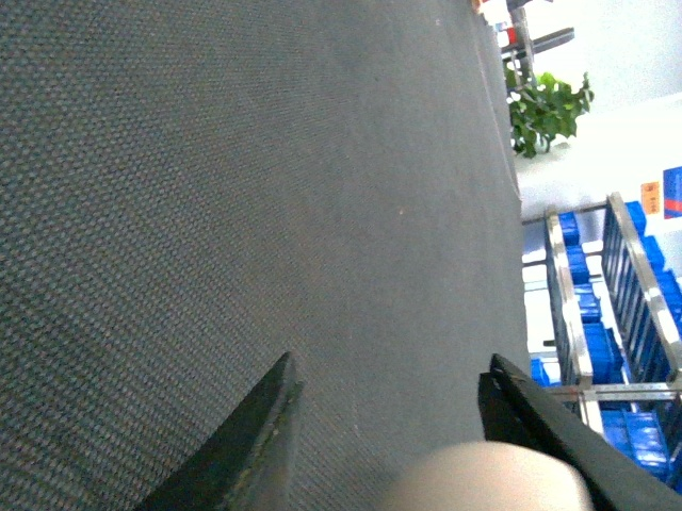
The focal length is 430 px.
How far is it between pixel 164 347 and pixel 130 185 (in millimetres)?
43

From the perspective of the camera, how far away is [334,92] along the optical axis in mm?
231

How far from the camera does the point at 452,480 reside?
2.51 inches

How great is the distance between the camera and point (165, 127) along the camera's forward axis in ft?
0.397

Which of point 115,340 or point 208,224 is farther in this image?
point 208,224

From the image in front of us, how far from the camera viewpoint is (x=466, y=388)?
1.223 feet

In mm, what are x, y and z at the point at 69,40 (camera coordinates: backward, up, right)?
(-101, 54, -67)

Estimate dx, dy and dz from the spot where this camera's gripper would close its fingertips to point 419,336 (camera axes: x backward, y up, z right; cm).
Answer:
(-18.5, -2.5, 3.6)

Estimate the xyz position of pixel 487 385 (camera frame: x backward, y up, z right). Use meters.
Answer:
(-0.098, -0.028, 0.031)

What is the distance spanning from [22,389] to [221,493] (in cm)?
5.1

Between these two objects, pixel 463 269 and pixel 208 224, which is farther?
pixel 463 269

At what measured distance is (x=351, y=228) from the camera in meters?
0.220

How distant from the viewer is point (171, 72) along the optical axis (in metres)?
0.126

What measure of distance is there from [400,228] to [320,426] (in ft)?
0.517

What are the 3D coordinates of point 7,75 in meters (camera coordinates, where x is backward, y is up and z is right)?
(-0.088, 0.040, -0.071)

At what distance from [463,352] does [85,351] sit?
0.334 m

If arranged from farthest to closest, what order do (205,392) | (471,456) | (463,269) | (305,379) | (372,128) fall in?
(463,269) > (372,128) > (305,379) > (205,392) > (471,456)

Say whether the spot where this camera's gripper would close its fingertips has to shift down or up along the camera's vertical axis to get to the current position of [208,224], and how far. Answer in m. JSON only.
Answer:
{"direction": "up", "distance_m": 0.035}

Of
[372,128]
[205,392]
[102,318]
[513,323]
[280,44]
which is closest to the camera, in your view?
[102,318]

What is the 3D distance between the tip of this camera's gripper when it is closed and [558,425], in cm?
3.9

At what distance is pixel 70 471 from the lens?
0.088m

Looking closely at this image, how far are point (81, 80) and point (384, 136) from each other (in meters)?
0.215

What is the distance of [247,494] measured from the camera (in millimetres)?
70

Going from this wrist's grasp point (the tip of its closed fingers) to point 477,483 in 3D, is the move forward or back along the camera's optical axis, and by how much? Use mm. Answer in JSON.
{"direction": "back", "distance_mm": 38}

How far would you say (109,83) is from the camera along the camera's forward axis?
10.8 cm

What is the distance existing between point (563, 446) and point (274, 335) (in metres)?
0.102

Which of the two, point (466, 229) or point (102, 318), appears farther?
point (466, 229)
